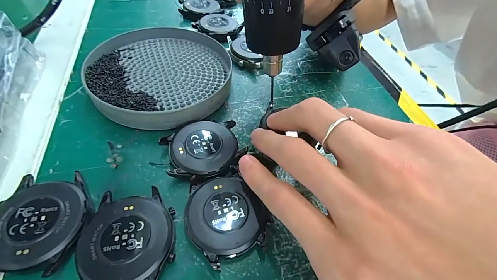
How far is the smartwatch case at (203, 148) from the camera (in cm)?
15.8
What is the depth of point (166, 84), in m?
0.189
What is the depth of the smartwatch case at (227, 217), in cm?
13.3
